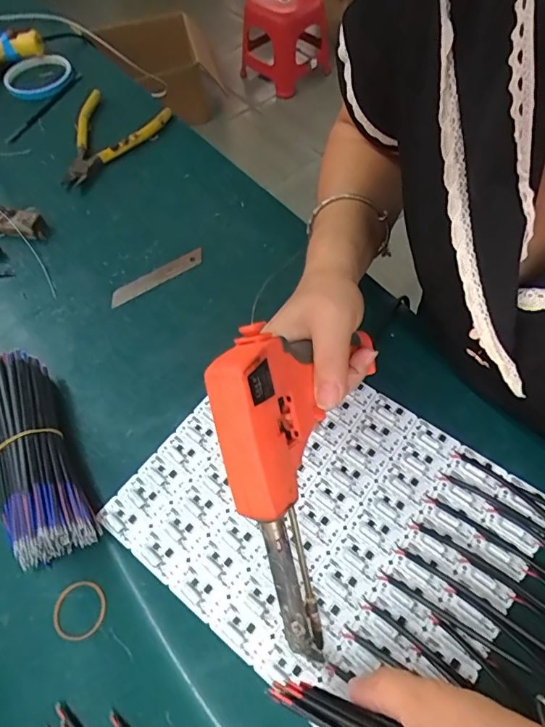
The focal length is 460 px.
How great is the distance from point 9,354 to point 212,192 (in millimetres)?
254

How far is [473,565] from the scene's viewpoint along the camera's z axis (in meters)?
0.289

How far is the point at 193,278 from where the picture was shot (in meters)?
0.419

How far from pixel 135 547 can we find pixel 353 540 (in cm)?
14.5

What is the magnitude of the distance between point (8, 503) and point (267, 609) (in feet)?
0.582

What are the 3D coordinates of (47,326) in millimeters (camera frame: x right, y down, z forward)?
(-195, -32, 395)

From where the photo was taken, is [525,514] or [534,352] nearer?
[534,352]

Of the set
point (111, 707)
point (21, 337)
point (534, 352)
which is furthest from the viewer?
point (21, 337)

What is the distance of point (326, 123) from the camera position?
1752 millimetres

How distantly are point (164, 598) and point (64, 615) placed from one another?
2.53 inches

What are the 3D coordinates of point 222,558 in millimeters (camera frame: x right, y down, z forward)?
(-33, 128, 299)

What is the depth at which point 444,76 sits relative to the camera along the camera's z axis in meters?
0.208

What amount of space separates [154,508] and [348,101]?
1.078ft

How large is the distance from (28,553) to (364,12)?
0.416 metres

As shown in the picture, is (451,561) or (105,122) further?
(105,122)

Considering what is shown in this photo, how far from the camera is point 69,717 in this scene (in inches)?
10.30

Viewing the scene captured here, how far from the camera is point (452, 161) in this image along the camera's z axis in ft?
0.714

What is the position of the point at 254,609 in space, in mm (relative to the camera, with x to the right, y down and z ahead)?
(-11, 152, 281)

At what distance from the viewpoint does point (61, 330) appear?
394 millimetres

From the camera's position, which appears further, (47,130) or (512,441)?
(47,130)

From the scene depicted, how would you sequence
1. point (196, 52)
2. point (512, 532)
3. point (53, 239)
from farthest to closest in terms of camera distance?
1. point (196, 52)
2. point (53, 239)
3. point (512, 532)

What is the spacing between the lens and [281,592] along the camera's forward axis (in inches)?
9.55

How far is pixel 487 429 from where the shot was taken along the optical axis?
337 mm
